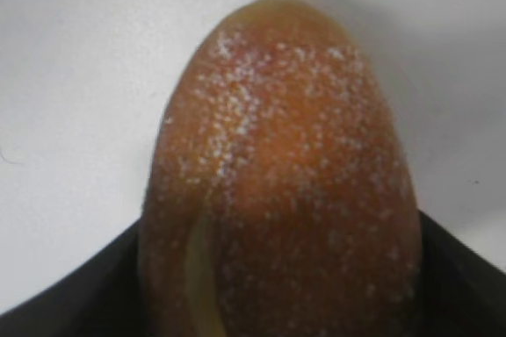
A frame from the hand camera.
- you're the gripper. is the bread less than 2 cm from your fingertips?
(A) Yes
(B) No
- (B) No
